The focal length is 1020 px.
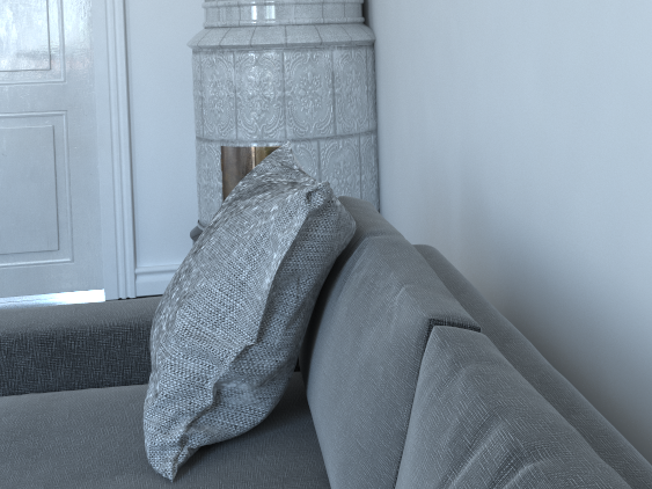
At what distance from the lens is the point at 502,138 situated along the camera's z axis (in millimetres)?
2148

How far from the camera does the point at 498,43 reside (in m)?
2.11

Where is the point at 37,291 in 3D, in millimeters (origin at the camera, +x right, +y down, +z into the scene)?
(-1169, 175, 4403)

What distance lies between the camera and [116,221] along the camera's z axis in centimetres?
430

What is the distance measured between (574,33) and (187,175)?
2.85 m

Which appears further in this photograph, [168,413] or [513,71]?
[513,71]

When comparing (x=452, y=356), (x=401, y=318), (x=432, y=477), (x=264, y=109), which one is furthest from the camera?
(x=264, y=109)

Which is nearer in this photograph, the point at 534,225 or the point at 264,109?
the point at 534,225

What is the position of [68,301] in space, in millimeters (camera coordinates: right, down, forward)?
(-1033, 216, 4362)

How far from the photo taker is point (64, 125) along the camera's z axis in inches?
168

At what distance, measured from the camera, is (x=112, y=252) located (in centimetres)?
432

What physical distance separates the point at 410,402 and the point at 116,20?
3.17 metres

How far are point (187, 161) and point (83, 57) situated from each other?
0.60 m

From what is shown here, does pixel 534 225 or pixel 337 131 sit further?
pixel 337 131

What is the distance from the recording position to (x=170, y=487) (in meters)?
1.68

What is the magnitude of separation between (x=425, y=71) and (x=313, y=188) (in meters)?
1.32

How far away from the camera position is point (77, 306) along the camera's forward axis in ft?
7.73

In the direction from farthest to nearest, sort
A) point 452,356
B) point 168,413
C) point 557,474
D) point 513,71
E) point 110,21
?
point 110,21 → point 513,71 → point 168,413 → point 452,356 → point 557,474

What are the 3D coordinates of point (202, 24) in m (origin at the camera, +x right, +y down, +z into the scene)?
(-0.52, -0.90, 4.19)

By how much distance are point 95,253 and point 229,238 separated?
2704mm

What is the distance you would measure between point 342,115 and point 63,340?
5.61ft

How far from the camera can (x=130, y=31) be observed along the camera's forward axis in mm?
4169

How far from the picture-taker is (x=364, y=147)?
3.78 m
